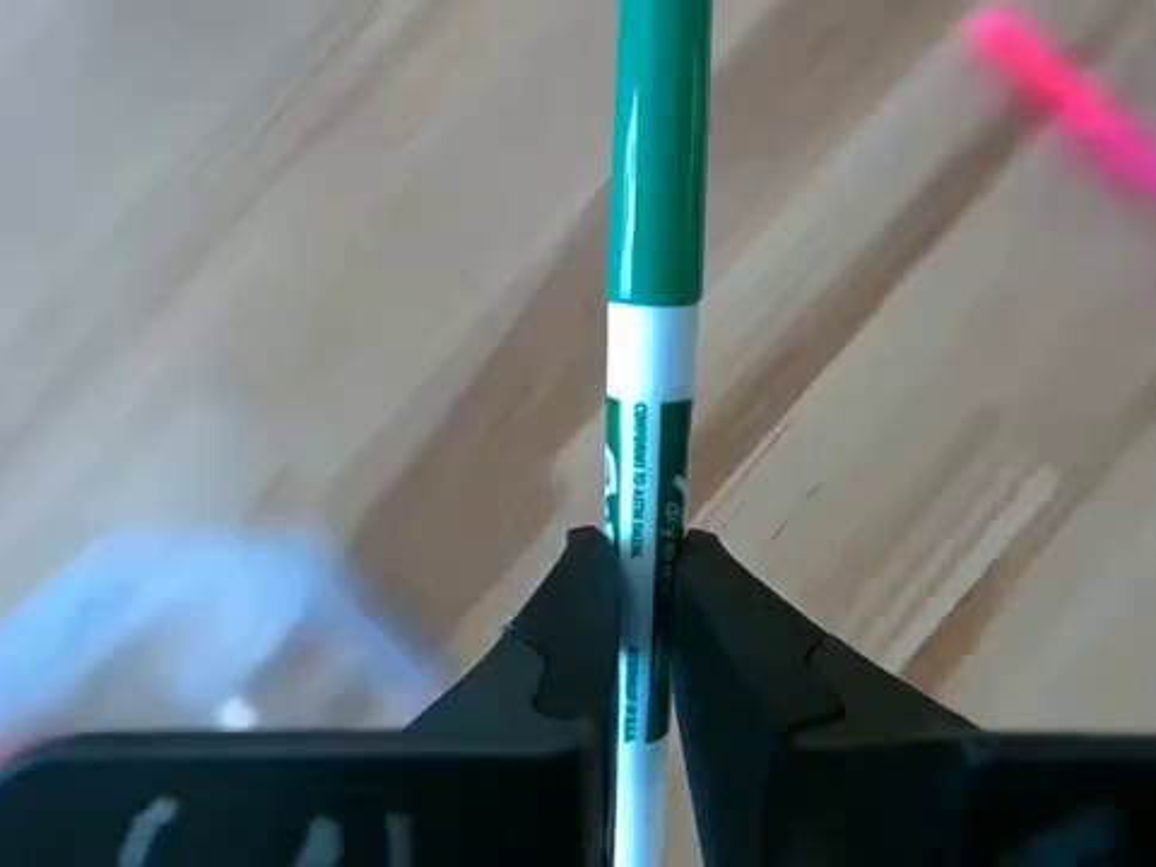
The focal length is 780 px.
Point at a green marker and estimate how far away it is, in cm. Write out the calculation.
Location: (641, 287)
Opposite edges: (607, 431), (686, 434)
Apparent span = sqrt((686 - 607)**2 + (434 - 431)**2) = 79 px
Actual span ~ 1.0 cm
Distance = focal length * actual span / apparent span = 780 * 1.0 / 79 = 9.9 cm
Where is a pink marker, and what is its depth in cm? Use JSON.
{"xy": [1017, 49], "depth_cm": 24.1}
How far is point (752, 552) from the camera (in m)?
0.242
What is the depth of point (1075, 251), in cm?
25.2
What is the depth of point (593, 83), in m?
0.223
